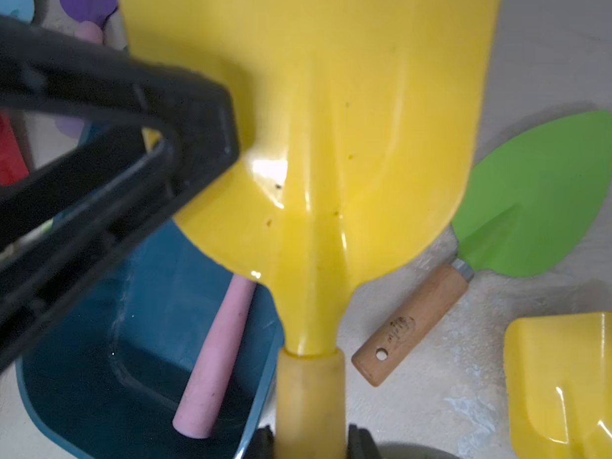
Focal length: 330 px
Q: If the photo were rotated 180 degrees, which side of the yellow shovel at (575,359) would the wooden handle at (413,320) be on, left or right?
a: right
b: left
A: a
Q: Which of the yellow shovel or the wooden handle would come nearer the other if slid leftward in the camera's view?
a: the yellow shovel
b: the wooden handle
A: a
